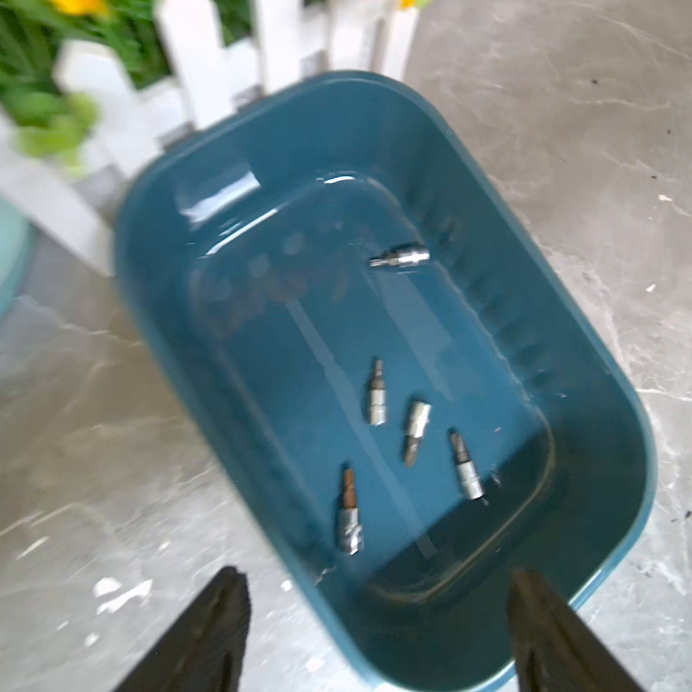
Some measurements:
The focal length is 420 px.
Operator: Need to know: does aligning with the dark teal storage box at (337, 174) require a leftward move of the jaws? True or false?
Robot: True
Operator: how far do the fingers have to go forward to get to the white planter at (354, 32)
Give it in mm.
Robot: ~177 millimeters
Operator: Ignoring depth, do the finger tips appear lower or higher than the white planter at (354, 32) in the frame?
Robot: Lower
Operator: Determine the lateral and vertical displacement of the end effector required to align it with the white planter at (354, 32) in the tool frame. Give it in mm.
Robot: 8 millimeters left / 125 millimeters up
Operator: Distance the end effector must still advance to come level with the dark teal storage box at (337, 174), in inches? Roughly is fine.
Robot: ~8 inches
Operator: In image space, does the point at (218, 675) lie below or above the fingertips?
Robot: Below
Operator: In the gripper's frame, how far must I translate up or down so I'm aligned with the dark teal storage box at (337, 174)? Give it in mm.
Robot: 63 millimeters up
